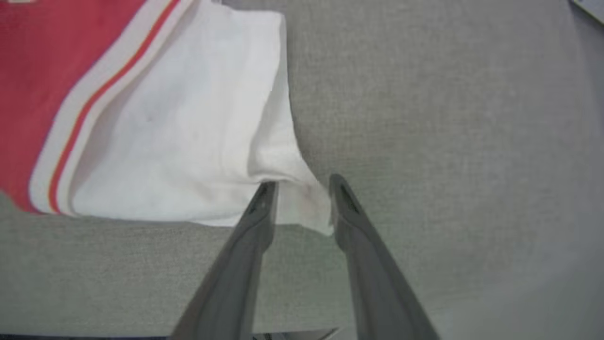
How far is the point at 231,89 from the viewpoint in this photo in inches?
4.62

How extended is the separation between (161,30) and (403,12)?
141mm

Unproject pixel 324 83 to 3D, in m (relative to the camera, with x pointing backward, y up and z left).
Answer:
(-0.135, 0.050, -0.014)

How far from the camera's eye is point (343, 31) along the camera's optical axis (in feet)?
0.45

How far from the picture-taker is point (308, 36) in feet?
0.44

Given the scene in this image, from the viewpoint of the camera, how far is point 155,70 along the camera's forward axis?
4.88 inches

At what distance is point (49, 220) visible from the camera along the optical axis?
135 millimetres

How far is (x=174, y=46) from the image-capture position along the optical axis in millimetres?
123

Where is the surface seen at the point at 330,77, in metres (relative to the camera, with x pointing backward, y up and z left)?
(-0.135, 0.053, -0.017)

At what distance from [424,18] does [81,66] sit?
0.20 m

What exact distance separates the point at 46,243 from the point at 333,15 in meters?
0.22

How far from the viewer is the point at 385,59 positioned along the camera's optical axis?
135mm

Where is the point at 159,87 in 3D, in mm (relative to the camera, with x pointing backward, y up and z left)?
(-121, 43, 75)

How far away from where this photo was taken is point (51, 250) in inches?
5.07

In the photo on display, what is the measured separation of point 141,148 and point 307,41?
0.358ft

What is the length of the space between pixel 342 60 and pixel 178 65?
0.300 feet

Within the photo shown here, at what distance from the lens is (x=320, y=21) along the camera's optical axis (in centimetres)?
13.3
